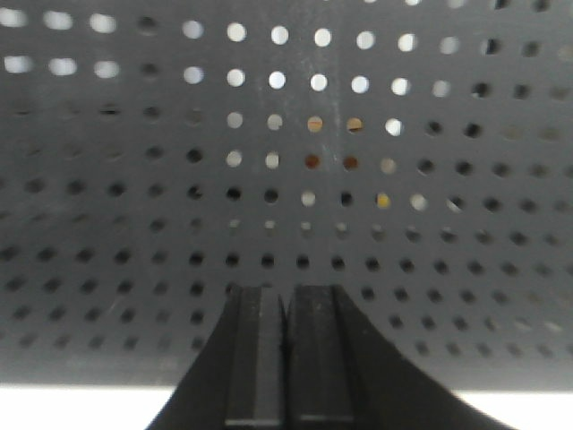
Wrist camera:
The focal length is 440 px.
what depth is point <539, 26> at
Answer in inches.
6.4 inches
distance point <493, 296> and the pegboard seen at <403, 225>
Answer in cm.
6.1 centimetres
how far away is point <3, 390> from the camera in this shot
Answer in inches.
8.8 inches
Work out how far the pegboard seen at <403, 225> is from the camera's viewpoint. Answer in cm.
19.4 centimetres
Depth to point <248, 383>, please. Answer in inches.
2.9 inches
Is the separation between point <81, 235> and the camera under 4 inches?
No
